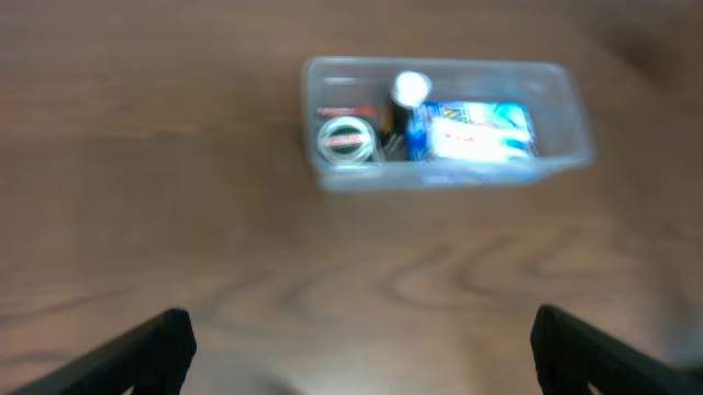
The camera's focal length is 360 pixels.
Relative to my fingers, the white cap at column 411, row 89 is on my right.
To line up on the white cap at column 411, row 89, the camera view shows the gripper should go up.
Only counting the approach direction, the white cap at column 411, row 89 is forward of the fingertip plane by twelve inches.
